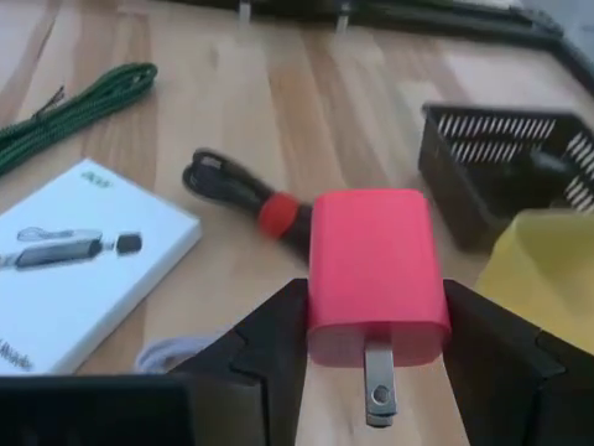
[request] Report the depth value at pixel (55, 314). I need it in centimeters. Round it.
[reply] Depth: 19 cm.
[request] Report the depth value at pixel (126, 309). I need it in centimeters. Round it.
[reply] Depth: 21 cm.
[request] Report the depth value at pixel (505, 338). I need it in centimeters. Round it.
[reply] Depth: 7 cm.
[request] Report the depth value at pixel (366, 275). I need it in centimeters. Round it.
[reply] Depth: 9 cm.
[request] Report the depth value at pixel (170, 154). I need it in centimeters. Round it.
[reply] Depth: 29 cm.
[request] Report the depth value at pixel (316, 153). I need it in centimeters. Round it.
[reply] Depth: 32 cm.
